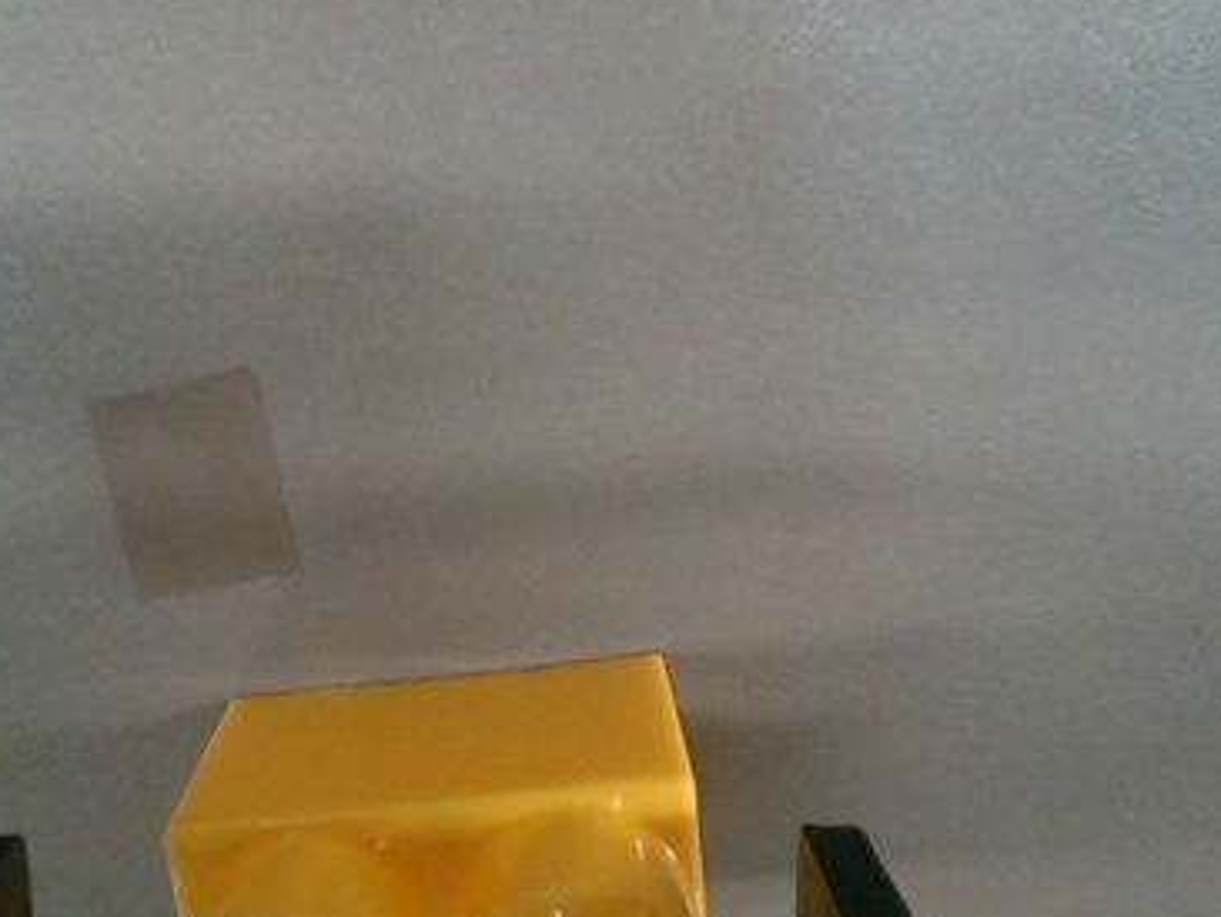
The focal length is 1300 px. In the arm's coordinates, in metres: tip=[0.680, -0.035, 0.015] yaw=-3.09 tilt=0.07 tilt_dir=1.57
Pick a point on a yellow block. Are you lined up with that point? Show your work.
Yellow block: at (459, 855)
Where the gripper would land: (420, 856)
Gap right in the picture ≈ 0.005 m
Gap up in the picture ≈ 0.005 m
Picture right, in the arm's axes = (cos(yaw), sin(yaw)) = (cos(-3.09), sin(-3.09)) = (-0.999, -0.052)
Picture up, in the arm's axes = (-sin(yaw), cos(yaw)) = (0.052, -0.999)
Move = gap right × picture right + gap up × picture up = 0.005 × (-0.999, -0.052) + 0.005 × (0.052, -0.999) = (-0.005, -0.005) m
Goal = tip + move = (0.680, -0.035) + (-0.005, -0.005) = (0.675, -0.040) m
Length of the move = √((-0.005)² + (-0.005)²) = 0.007 m
Lined up (within 0.02 m)? 0.007 < 0.02, so yes
